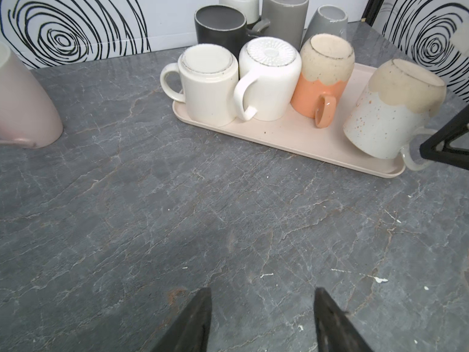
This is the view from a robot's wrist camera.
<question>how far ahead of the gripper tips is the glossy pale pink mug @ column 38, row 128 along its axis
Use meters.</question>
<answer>0.207 m</answer>
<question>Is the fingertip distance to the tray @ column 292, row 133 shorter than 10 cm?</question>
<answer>no</answer>
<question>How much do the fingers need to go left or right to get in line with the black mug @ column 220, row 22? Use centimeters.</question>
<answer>5.8 cm to the left</answer>
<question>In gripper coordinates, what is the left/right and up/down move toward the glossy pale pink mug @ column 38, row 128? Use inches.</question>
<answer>11.3 in to the left and 1.0 in up</answer>
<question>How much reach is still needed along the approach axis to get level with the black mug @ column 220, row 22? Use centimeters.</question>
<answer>31.3 cm</answer>
